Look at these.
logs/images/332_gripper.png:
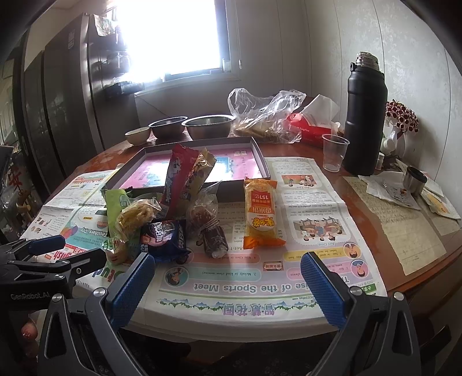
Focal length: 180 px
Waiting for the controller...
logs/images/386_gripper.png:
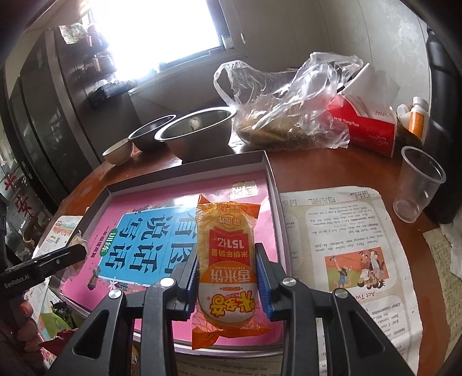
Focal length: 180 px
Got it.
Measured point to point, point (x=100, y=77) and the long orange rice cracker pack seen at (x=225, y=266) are 123.0 centimeters apart.
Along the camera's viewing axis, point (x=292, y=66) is 88.4 centimeters out.
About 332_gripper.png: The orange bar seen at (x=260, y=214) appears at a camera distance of 20.6 centimeters.
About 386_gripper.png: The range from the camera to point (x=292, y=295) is 6.9 centimeters.
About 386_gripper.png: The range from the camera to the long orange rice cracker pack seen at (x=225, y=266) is 9.7 centimeters.
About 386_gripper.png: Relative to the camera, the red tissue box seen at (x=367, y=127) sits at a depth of 21.9 centimeters.
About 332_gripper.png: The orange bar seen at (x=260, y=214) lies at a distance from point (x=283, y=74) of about 147.3 centimeters.
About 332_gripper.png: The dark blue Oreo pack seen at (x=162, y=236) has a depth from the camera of 19.1 centimeters.
